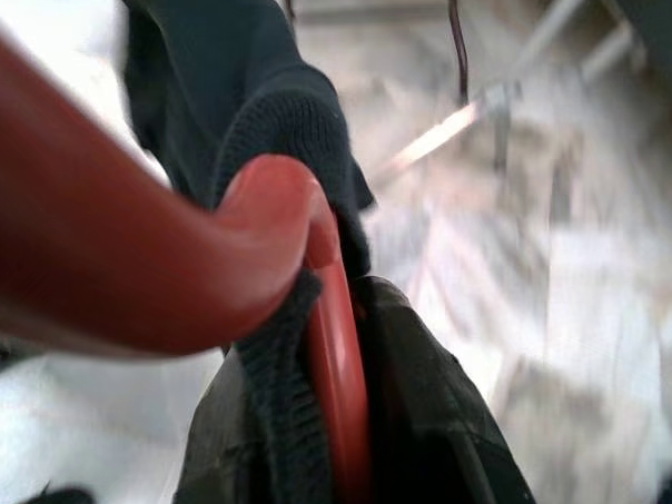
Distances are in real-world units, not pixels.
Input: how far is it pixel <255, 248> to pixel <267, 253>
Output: 2 mm.
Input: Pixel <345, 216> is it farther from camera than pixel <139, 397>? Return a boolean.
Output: False
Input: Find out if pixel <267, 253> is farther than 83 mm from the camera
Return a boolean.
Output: False
